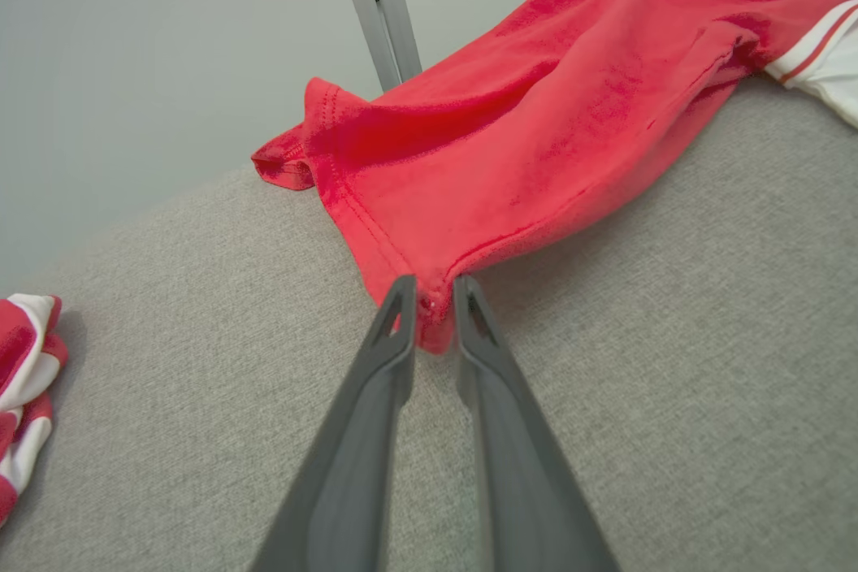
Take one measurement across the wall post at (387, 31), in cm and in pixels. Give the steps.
True size ≈ 7.6 cm
Edges: (365, 39), (411, 24)
Size in pixels = √((411 - 365)² + (39 - 24)²) = 48 px
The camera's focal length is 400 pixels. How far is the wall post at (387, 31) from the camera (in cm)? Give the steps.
Depth = focal length × true size / size in pixels = 400 × 7.6 / 48 = 63.3 cm
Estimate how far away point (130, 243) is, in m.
0.294
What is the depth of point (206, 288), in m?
0.221
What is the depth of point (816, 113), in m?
0.196
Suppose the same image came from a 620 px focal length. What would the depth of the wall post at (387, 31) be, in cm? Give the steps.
Depth = focal length × true size / size in pixels = 620 × 7.6 / 48 = 98.2 cm
